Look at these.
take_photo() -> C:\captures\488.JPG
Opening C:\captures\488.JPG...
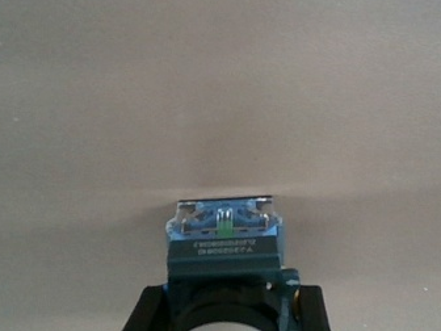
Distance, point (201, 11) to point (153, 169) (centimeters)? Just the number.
5.5
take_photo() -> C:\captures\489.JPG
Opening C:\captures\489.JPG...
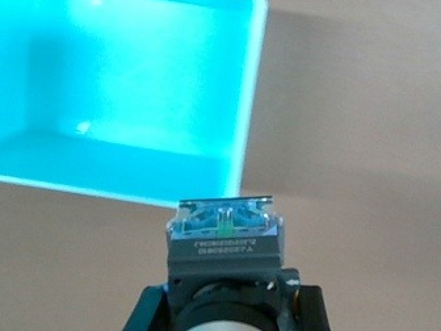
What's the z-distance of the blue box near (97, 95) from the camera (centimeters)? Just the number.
31.4
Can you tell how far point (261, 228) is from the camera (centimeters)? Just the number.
15.4
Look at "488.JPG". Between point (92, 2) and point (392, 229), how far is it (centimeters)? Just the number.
12.7
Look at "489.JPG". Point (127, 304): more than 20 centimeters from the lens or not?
yep
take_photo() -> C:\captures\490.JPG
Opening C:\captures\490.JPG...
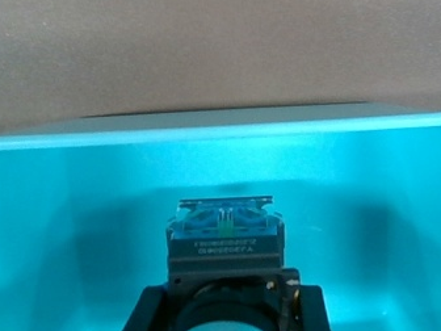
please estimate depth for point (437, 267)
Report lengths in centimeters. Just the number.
18.4
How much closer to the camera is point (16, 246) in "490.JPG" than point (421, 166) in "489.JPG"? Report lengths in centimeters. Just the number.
12.1
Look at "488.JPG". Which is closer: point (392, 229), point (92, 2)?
point (92, 2)
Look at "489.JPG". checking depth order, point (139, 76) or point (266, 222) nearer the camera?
point (266, 222)
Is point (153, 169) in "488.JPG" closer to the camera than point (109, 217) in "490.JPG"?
yep
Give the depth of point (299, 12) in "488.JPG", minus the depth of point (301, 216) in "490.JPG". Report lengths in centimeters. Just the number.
-6.1
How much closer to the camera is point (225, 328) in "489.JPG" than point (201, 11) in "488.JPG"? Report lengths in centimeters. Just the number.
2.2
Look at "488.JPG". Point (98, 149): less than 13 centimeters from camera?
nope
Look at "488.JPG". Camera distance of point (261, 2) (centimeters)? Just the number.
14.7
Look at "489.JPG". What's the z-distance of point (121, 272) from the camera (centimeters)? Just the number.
34.4
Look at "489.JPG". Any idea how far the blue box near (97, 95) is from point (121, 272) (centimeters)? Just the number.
11.6
